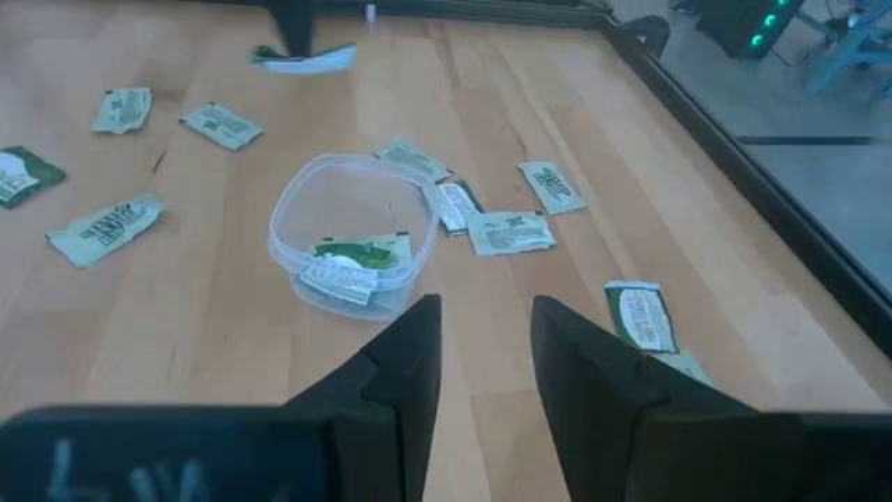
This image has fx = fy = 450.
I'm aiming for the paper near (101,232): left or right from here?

Left.

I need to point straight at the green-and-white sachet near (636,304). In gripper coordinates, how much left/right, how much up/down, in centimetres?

Right 11.5cm, down 8.2cm.

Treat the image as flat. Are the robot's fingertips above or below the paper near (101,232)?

Below.

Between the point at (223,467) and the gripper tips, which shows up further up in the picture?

The gripper tips.

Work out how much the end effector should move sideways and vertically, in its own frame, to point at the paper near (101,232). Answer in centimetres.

Left 22.4cm, down 3.0cm.

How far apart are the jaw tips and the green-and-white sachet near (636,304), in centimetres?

Roughly 21.9cm.

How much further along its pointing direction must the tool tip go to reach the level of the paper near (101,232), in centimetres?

Roughly 16.4cm.

